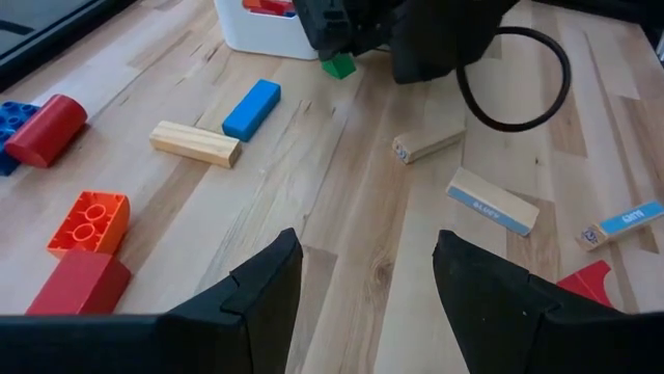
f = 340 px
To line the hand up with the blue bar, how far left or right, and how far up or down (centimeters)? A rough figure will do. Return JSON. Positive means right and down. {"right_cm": -9, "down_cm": -2}
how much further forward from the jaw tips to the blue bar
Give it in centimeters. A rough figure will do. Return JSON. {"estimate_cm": 23}
